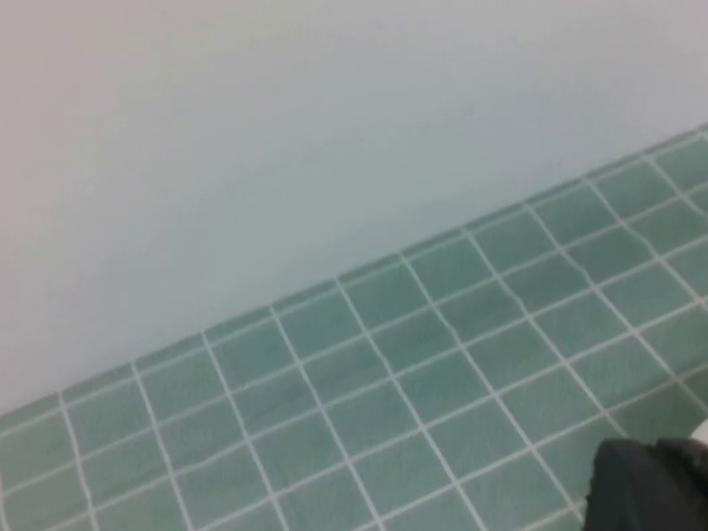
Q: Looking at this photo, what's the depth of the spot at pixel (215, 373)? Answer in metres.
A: about 0.541 metres
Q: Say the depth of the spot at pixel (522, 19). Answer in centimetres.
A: about 48.7 centimetres
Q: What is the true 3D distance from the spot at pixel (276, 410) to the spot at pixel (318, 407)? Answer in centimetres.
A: about 2.7 centimetres
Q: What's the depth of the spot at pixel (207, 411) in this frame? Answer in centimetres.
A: about 52.1 centimetres
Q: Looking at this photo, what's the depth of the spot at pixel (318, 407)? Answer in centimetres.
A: about 51.5 centimetres
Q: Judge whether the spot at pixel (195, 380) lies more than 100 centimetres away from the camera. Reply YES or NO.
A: NO
